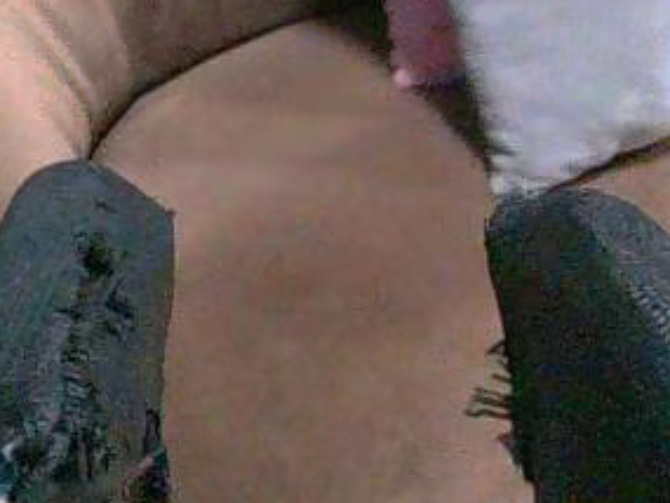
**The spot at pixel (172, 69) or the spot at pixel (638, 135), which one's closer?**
spot at pixel (638, 135)

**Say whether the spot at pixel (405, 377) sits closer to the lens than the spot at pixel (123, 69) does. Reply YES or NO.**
YES

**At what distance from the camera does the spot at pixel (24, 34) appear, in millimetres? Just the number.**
654

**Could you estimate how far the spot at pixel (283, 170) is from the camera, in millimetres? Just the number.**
734

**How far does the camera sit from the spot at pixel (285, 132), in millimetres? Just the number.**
773

